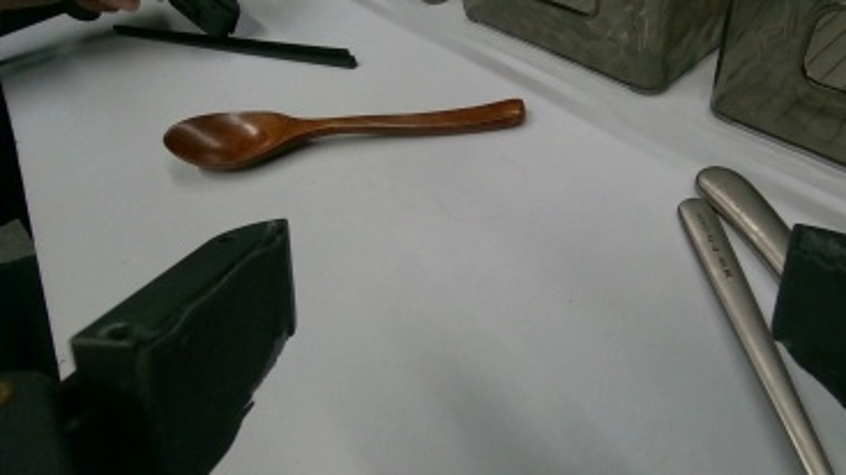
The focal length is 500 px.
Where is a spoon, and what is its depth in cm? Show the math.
Position in the image: (229, 139)
Endpoints: (167, 146), (525, 114)
Span in pixels = sqrt((525 - 167)**2 + (146 - 114)**2) = 359 px
True span ~ 17.9 cm
Depth = focal length * true span / span in pixels = 500 * 17.9 / 359 = 24.9 cm
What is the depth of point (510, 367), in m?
0.160
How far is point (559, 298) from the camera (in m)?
0.174
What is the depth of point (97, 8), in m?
0.355
